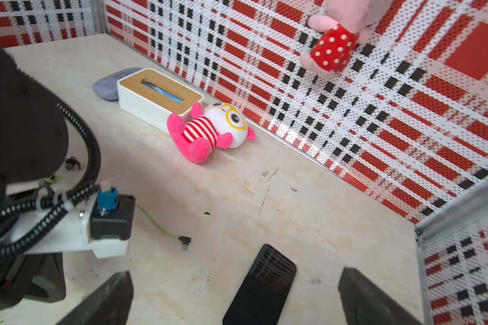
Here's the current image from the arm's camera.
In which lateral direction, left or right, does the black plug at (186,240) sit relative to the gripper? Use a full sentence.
Horizontally, the black plug at (186,240) is offset from the gripper to the left.
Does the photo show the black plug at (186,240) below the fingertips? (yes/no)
No.
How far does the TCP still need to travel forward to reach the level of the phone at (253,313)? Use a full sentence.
To be level with the phone at (253,313), the gripper must still advance 13.6 centimetres.
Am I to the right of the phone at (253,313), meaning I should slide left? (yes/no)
No
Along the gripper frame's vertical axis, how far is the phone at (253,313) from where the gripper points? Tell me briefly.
Go 23.8 centimetres down.
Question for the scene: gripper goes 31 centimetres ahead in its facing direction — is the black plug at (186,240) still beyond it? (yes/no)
No
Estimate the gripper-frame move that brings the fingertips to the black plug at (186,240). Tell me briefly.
Shift 8.1 centimetres left, 18.1 centimetres down and 21.4 centimetres forward.
